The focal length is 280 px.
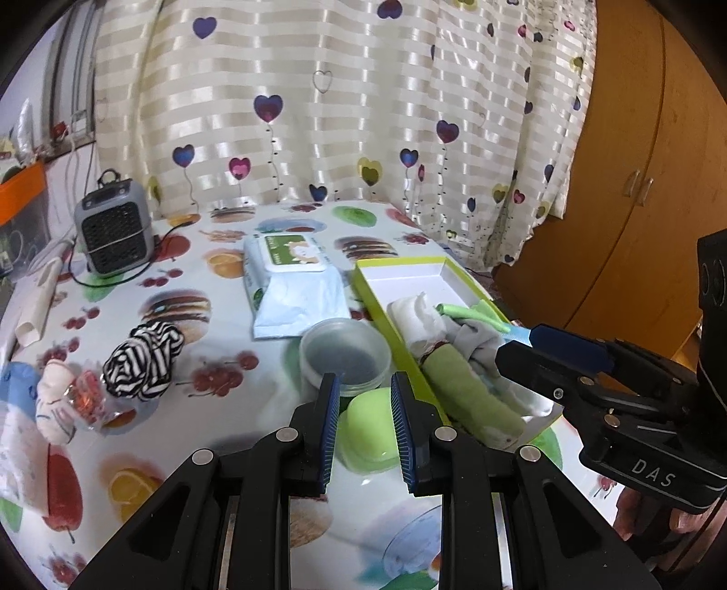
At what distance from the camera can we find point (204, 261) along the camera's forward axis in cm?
36.0

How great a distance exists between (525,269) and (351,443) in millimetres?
1047

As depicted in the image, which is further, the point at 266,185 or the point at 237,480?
the point at 266,185

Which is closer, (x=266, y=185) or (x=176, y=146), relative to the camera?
(x=176, y=146)

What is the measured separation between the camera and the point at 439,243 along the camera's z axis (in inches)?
33.17

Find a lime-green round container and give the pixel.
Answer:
(370,429)

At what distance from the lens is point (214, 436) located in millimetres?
190

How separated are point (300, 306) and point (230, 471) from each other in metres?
0.203

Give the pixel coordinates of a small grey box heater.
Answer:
[114,227]

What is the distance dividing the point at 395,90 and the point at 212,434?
0.675m

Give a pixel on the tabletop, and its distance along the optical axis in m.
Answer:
(218, 363), 0.243 m

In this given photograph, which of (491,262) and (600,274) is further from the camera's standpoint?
(491,262)

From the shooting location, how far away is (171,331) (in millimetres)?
232

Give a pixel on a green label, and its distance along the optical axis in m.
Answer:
(286, 250), 0.288 m

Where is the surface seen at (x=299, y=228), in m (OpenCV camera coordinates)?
(-0.115, -0.144, 0.480)

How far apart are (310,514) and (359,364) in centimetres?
12.3

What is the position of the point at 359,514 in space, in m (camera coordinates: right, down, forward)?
(-0.003, 0.154, 0.168)

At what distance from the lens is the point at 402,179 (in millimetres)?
622

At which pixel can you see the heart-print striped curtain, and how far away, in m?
(318, 114), 0.472 m

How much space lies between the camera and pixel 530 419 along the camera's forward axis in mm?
218

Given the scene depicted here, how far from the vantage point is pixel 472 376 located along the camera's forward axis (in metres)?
0.215

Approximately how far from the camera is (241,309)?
0.304 metres

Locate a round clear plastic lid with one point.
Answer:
(346, 359)
